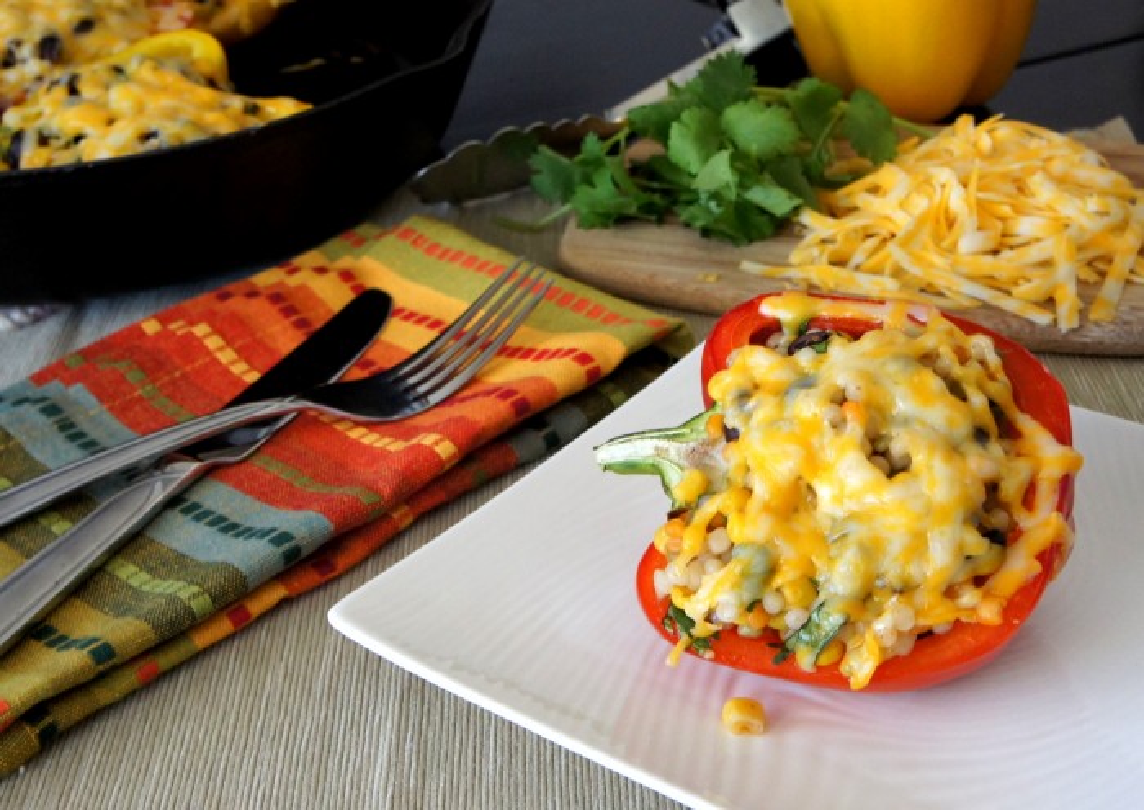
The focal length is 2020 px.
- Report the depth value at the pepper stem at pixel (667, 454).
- Close to 412 mm.
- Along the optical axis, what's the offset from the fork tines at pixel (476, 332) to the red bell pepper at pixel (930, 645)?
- Approximately -136 mm.
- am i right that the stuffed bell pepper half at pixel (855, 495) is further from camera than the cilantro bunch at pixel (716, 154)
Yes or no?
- No.
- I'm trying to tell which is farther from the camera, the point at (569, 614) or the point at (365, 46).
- It's the point at (365, 46).
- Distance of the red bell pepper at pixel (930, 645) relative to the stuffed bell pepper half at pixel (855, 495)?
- approx 34 mm
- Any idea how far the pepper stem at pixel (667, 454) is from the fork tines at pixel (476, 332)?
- My estimate is 126 mm.
